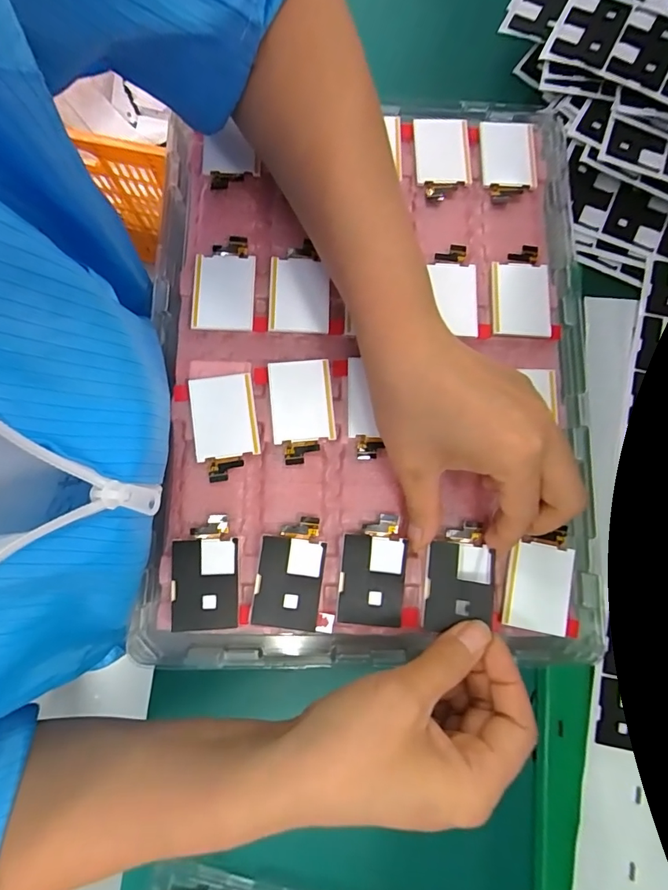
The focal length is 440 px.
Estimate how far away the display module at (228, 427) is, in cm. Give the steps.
Edge pixels: (213, 377), (226, 479)
Actual size ≈ 5.8 cm
Apparent size = √((226 − 213)² + (479 − 377)²) = 103 px
Distance = focal length × actual size / apparent size = 440 × 5.8 / 103 = 24.8 cm
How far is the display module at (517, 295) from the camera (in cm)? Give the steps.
Edge pixels: (521, 262), (521, 337)
Actual size ≈ 4.6 cm
Apparent size = 337 − 262 = 75 px
Distance = focal length × actual size / apparent size = 440 × 4.6 / 75 = 27.0 cm
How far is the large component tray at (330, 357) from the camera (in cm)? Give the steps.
Edge pixels: (400, 125), (400, 664)
Actual size ≈ 32.3 cm
Apparent size = 664 − 125 = 539 px
Distance = focal length × actual size / apparent size = 440 × 32.3 / 539 = 26.4 cm
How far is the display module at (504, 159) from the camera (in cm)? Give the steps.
Edge pixels: (504, 122), (504, 197)
Actual size ≈ 5.0 cm
Apparent size = 197 − 122 = 75 px
Distance = focal length × actual size / apparent size = 440 × 5.0 / 75 = 29.3 cm
